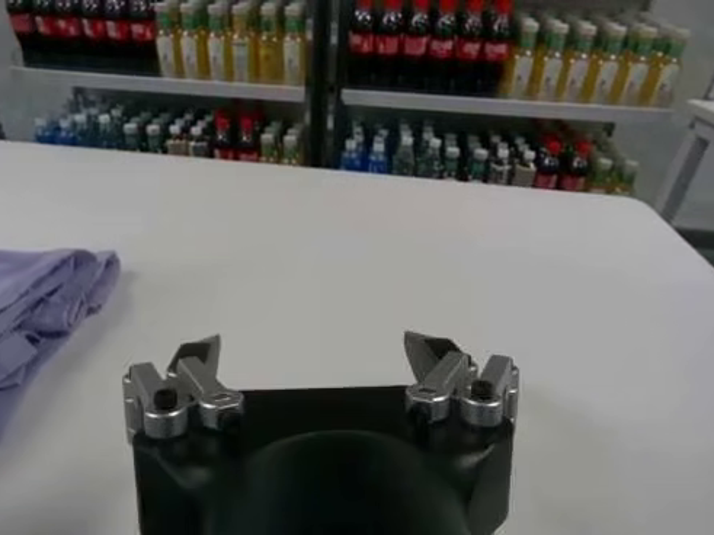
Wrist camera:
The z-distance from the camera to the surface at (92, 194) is 542 mm.
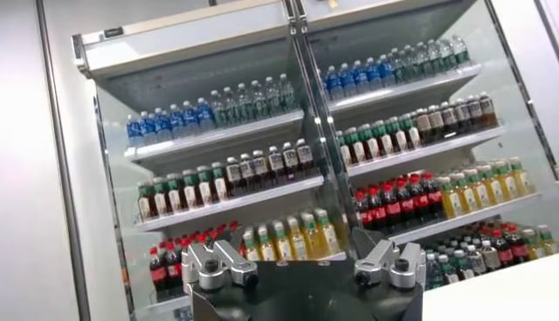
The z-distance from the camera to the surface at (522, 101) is 1341 mm.
